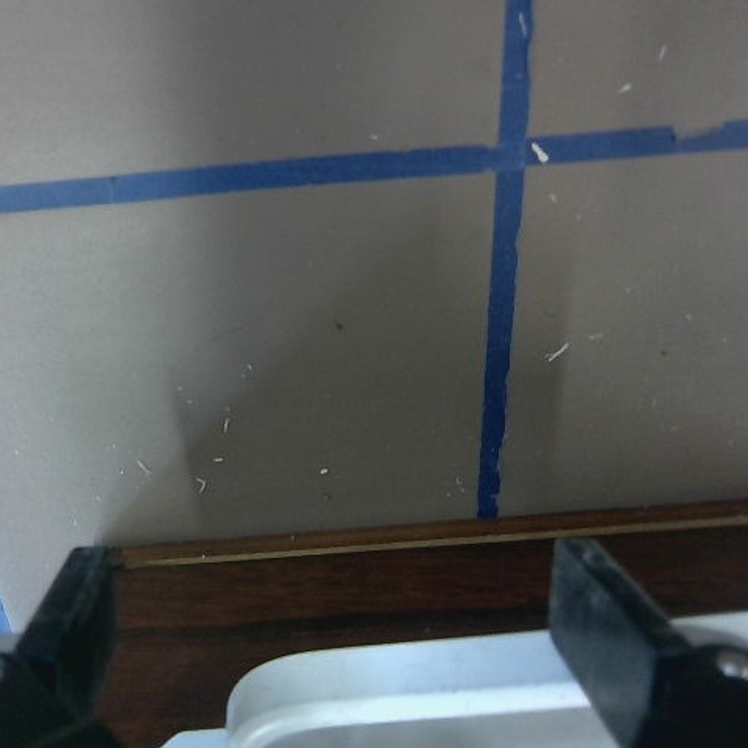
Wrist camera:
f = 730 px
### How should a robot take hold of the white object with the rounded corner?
Grip it gently by its rim and keep it level while lifting.

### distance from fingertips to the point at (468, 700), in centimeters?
That's about 9.0 centimeters.

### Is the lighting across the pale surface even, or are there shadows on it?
Uneven, with shadows

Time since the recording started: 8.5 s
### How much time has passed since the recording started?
8.5 s

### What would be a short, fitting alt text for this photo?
Blue tape lines on a speckled grey surface

